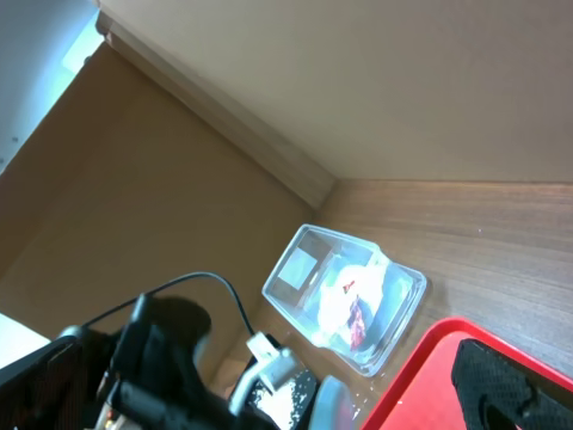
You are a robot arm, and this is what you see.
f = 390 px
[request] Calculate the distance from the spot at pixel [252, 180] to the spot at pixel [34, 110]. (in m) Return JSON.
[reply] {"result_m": 1.465}
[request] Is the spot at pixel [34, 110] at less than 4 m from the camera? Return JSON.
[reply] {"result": true}
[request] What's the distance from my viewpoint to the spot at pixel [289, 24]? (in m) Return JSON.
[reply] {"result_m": 0.532}
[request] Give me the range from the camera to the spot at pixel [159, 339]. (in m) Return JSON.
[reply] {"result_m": 0.312}
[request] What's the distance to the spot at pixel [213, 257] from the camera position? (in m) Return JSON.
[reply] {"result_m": 1.077}
